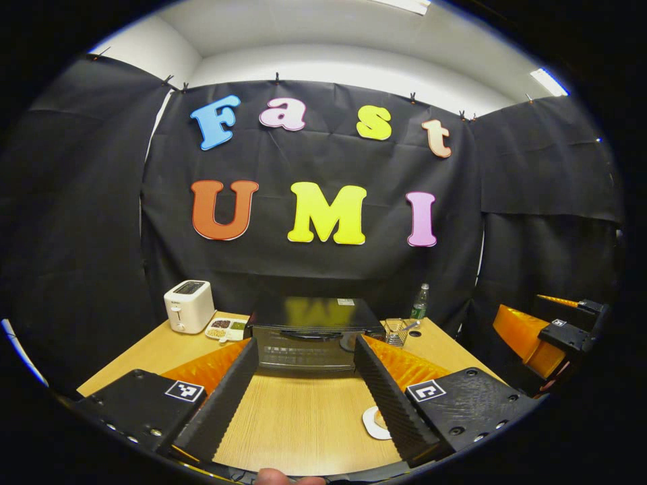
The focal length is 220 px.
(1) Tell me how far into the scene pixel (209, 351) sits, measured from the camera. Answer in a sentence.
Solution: It's about 47.1 centimetres away.
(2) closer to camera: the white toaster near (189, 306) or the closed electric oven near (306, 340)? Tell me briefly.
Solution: the closed electric oven
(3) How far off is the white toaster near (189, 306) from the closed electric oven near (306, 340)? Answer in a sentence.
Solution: I'd say 39.4 centimetres.
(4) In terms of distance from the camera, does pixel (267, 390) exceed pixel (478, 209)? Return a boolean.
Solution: false
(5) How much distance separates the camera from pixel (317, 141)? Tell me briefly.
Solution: Estimated at 85.3 centimetres.
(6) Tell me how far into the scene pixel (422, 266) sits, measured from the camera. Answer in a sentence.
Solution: Its depth is about 93.8 centimetres.
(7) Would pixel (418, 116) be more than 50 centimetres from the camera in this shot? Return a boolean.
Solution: true
